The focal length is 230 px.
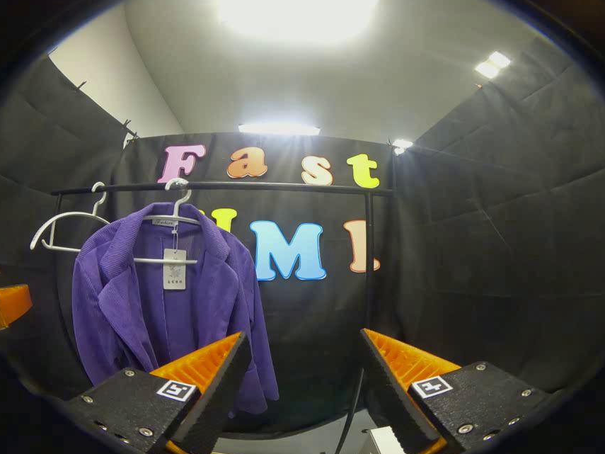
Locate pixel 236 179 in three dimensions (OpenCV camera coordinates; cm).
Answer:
(-35.2, -28.9, 115.6)

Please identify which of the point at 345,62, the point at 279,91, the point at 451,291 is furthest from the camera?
the point at 279,91

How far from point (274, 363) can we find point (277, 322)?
221mm

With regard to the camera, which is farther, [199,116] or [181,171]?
[199,116]

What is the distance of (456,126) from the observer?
0.729m

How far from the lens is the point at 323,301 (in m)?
0.951

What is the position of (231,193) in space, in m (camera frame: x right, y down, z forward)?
(-0.369, -0.196, 1.121)

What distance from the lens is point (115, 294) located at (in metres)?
0.244

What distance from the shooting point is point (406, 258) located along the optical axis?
993mm

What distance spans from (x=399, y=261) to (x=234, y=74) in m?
2.327

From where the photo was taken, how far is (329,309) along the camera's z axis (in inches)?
37.06

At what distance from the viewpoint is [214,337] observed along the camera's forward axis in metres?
0.391

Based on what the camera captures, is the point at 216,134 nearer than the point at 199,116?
Yes

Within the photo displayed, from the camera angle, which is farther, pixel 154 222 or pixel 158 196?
pixel 158 196

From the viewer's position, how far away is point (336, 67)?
1.613 meters

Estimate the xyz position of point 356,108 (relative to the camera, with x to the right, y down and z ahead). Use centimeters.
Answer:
(62.7, -155.3, 224.0)

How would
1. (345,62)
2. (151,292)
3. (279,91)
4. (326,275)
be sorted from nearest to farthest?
1. (151,292)
2. (326,275)
3. (345,62)
4. (279,91)

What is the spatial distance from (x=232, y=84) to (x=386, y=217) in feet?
6.994

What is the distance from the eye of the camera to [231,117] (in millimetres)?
2428

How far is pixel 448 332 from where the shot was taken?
0.641 meters

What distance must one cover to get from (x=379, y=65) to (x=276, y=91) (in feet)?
3.678

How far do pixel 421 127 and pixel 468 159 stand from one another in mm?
2280

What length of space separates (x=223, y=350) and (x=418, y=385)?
11.5 cm
